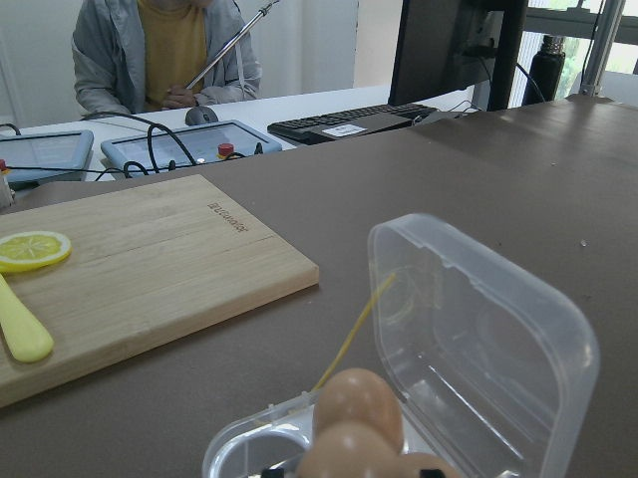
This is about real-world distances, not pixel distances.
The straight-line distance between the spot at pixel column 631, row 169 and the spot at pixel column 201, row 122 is 86.7 cm.
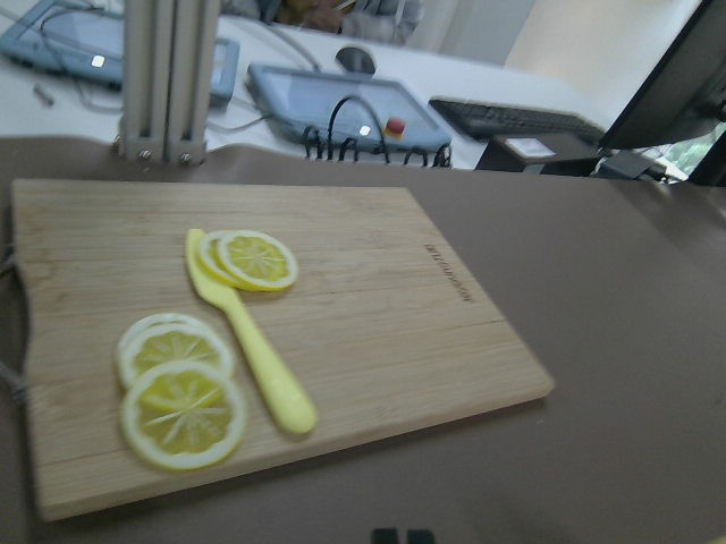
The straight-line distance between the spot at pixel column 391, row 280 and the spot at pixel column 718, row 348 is 37.1 cm.
